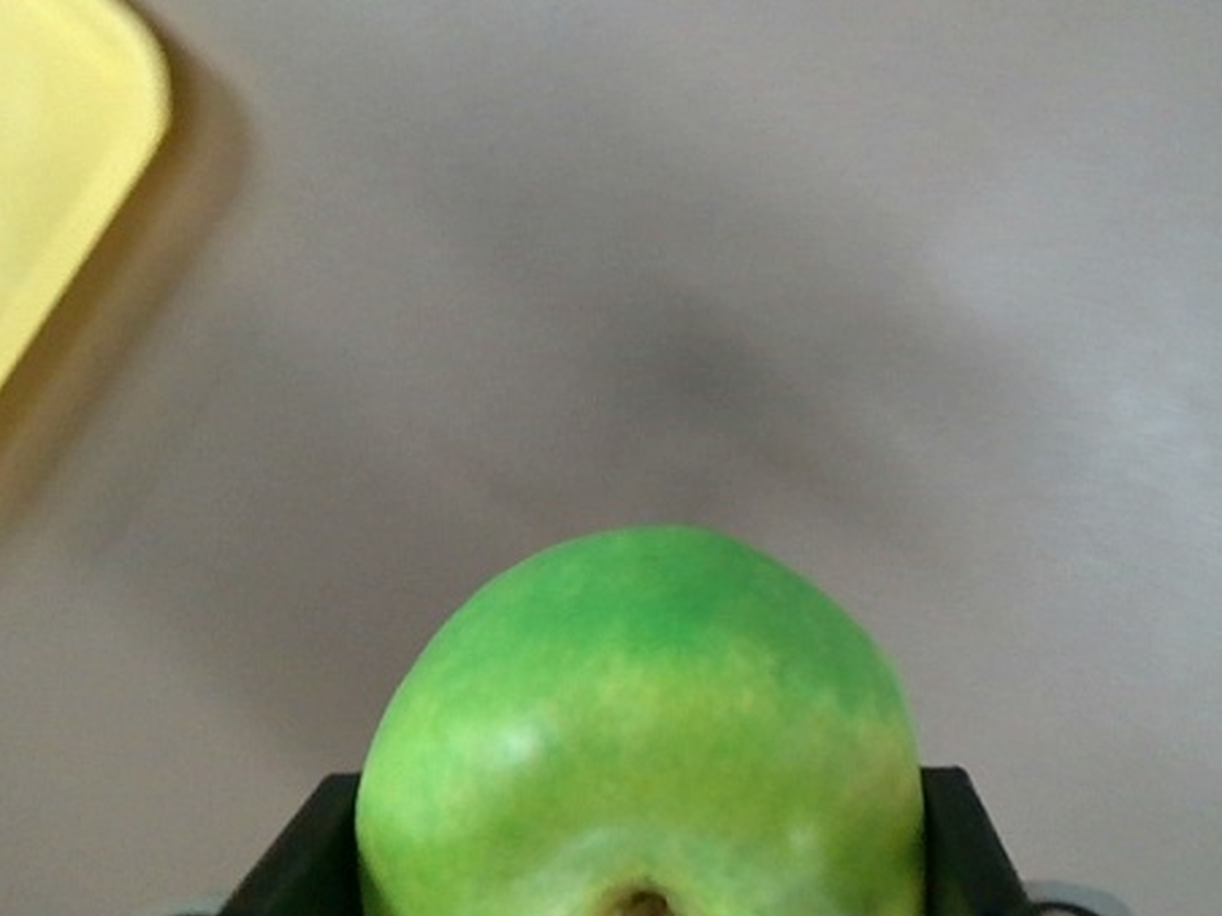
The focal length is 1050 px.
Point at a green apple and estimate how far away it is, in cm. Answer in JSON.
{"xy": [640, 800], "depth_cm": 12.4}
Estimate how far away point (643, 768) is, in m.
0.12
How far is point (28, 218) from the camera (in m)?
0.41
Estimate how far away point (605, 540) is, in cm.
15.9
